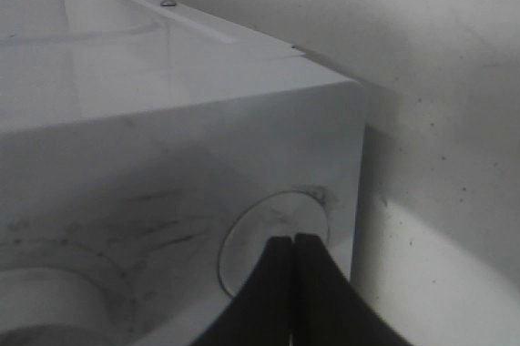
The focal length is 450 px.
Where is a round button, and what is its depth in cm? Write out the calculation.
Location: (250, 246)
Edge pixels: (219, 265), (319, 203)
Size in the image = sqrt((319 - 219)^2 + (265 - 203)^2) = 118 px
True size ≈ 3.3 cm
Depth = focal length * true size / size in the image = 450 * 3.3 / 118 = 12.6 cm
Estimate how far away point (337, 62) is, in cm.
16.3
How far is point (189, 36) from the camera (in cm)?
16.7
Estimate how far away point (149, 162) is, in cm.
9.9
